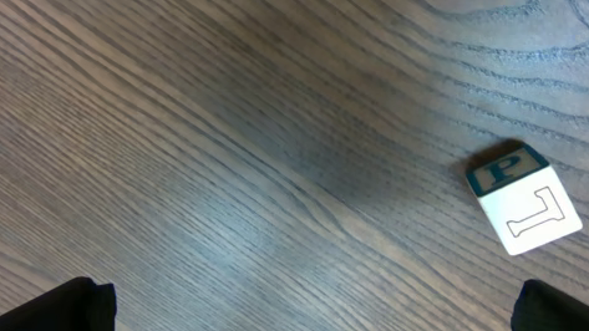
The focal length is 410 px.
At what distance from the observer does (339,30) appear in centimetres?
17.9

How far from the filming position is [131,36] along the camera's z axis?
0.655ft

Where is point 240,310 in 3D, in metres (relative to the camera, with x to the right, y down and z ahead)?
(-0.032, 0.087, 0.243)

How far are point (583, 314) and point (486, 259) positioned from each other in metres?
0.135

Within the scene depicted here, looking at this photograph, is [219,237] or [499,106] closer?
[499,106]

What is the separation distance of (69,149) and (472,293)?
234 mm

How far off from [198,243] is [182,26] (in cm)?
11.8

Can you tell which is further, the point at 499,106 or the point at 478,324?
the point at 478,324

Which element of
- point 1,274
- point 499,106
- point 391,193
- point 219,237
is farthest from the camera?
point 1,274

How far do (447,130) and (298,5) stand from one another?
0.288ft

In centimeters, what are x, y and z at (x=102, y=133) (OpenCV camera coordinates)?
(-10.5, -1.7, 22.2)

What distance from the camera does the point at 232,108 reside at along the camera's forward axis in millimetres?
202

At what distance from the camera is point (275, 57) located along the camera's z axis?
0.620ft

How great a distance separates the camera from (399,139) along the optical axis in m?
0.190

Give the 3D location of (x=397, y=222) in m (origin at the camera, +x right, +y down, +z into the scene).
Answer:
(0.052, 0.028, 0.204)

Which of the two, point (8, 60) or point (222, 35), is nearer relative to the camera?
point (222, 35)

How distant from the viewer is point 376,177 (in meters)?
0.198

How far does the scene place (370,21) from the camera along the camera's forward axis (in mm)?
175

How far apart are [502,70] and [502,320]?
0.130m

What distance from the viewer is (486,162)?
184mm

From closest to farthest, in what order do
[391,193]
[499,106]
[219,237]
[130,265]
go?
[499,106] < [391,193] < [219,237] < [130,265]

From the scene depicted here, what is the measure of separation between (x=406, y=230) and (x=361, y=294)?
46 millimetres

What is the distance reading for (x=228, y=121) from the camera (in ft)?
0.669
